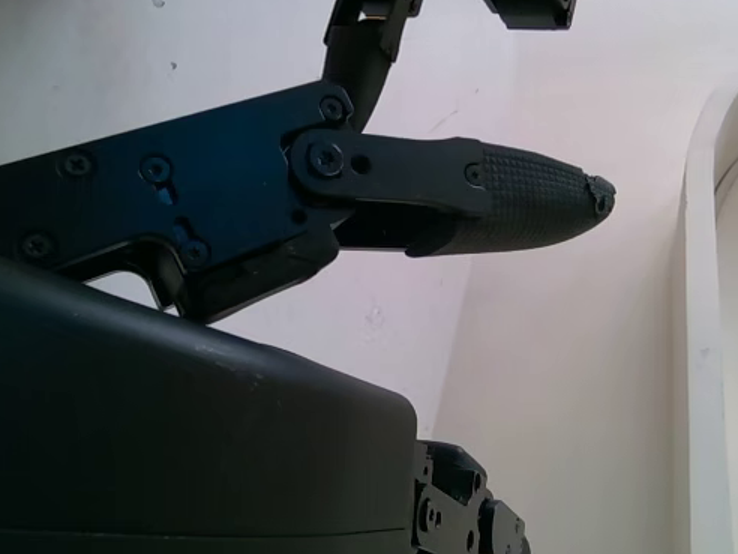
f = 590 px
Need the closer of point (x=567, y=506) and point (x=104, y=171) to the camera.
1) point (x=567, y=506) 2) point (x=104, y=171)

2) point (x=104, y=171)

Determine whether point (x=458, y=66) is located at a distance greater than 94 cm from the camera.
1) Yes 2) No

2) No

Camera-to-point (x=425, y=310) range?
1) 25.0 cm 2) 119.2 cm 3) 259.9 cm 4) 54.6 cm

4) 54.6 cm

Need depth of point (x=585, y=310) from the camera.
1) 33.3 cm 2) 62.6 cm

2) 62.6 cm

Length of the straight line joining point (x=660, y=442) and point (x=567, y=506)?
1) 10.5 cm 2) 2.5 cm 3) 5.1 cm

1) 10.5 cm

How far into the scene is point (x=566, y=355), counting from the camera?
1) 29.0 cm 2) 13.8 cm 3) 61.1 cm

3) 61.1 cm

